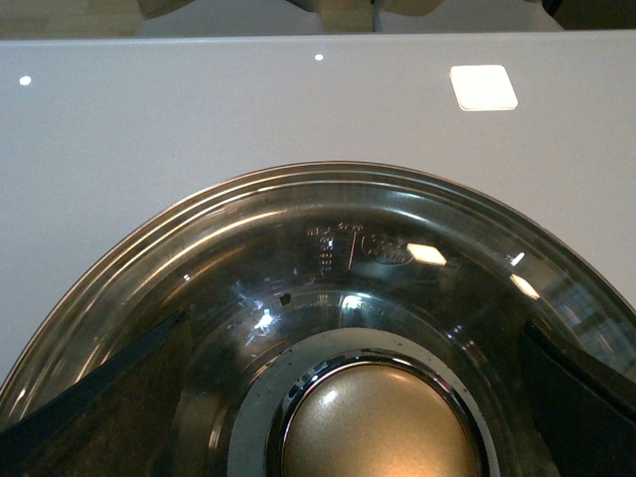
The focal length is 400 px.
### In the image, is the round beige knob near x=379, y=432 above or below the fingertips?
The round beige knob near x=379, y=432 appears below the fingertips in the image.

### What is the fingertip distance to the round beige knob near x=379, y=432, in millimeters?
28 millimeters, roughly.

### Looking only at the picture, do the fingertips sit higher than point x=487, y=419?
Yes.

